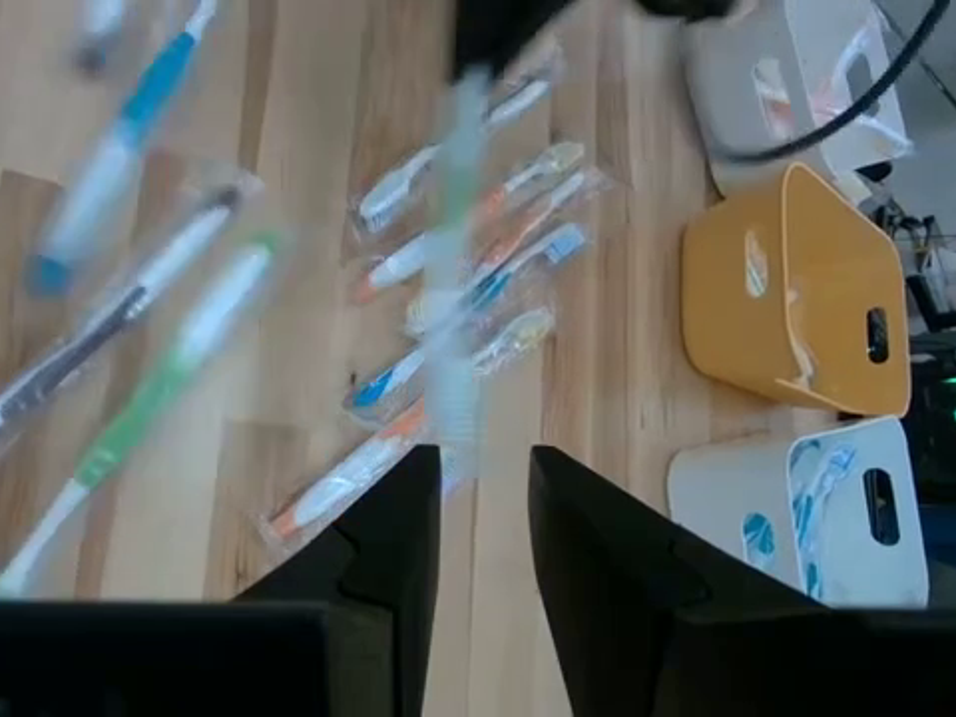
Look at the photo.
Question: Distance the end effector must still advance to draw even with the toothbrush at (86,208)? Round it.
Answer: ~14 cm.

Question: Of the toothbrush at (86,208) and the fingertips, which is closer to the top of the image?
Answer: The toothbrush at (86,208).

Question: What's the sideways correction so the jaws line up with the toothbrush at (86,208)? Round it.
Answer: 13 cm to the left.

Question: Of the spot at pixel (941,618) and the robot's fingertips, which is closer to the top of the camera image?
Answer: The robot's fingertips.

